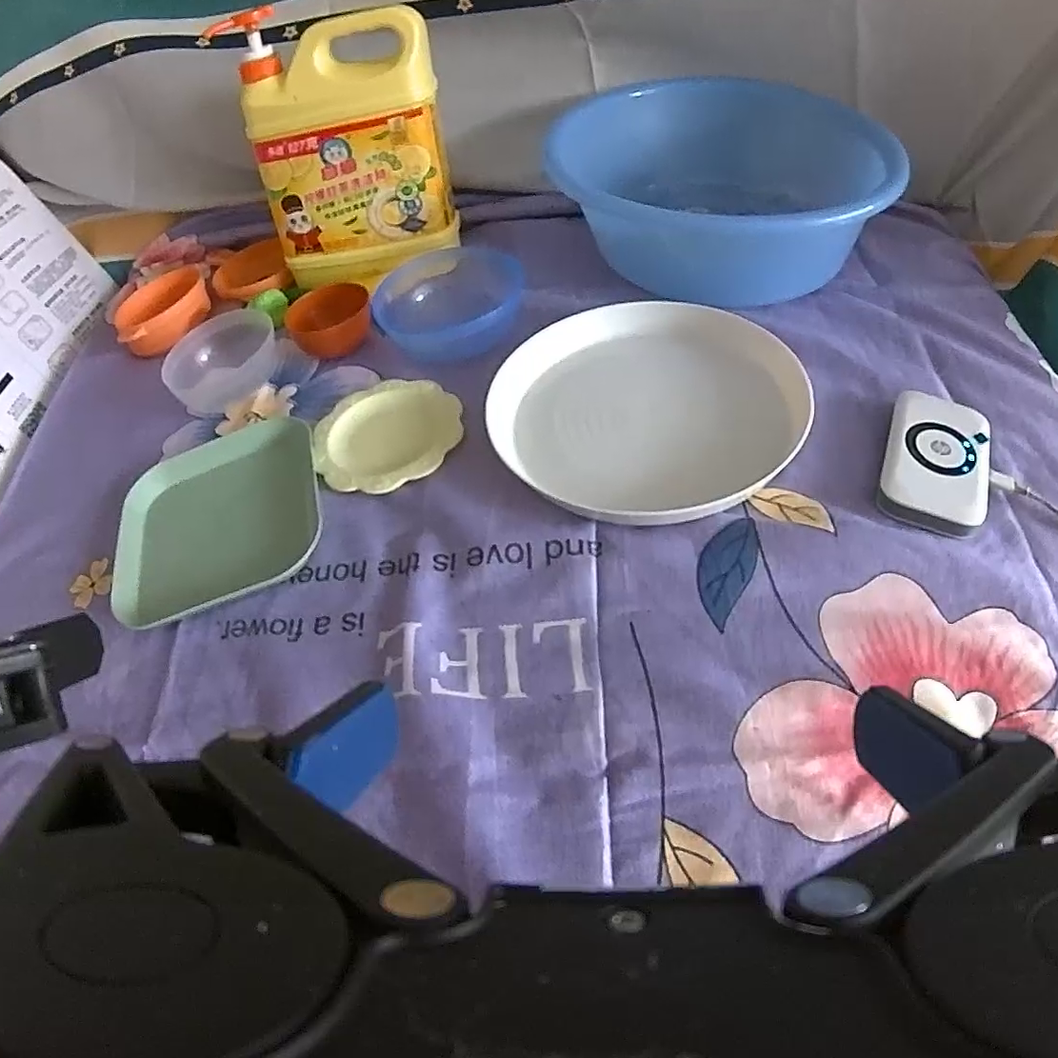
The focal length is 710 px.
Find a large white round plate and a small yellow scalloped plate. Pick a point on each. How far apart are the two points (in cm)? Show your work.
Large white round plate: at (649, 411), depth ≈ 41.4 cm
Small yellow scalloped plate: at (388, 435), depth ≈ 41.4 cm
Gap across the image ≈ 16.0 cm
Depth gap = 41.4 - 41.4 = 0.0 cm
Straight-line distance = √(gap across the image² + depth gap²) = √(16.0² + 0.0²) = 16.0 cm
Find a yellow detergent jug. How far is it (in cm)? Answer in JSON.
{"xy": [349, 149], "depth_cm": 43.5}
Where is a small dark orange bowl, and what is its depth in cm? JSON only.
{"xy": [326, 318], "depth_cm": 47.7}
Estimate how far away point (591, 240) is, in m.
0.555
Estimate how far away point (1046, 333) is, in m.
0.546
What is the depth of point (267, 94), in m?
0.396
